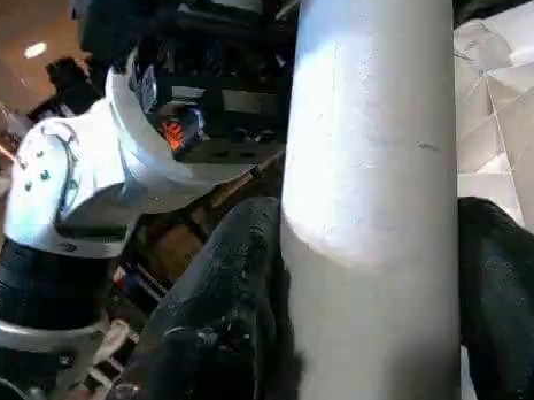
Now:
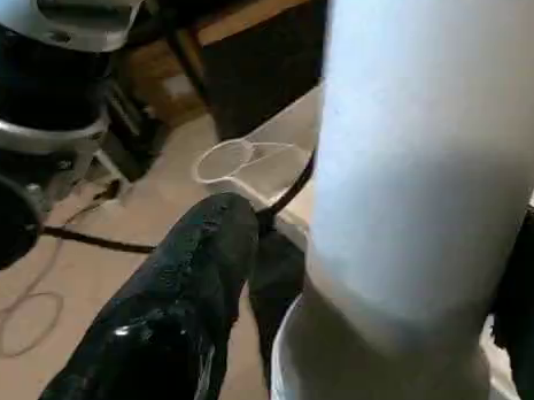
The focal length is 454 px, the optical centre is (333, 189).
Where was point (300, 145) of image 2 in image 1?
hidden
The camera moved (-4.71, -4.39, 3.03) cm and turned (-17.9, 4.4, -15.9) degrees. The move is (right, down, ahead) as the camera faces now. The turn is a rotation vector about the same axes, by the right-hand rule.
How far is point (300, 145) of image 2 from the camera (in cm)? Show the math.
Match in image 1: hidden, so can't triangulate
Estimated depth ≈ 42.1 cm
